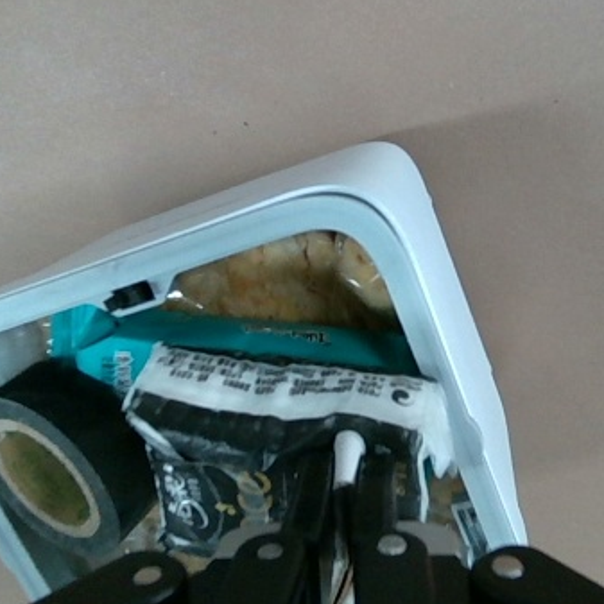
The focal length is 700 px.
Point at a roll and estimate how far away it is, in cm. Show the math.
Location: (60, 456)
Endpoints: (14, 379), (118, 544)
Apparent span = √((118 − 14)² + (544 − 379)²) = 195 px
True span ≈ 5.4 cm
Distance from the camera = focal length × true span / apparent span = 700 × 5.4 / 195 = 19.4 cm
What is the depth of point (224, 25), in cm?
27.3
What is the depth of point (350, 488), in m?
0.142
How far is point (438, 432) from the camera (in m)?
0.165
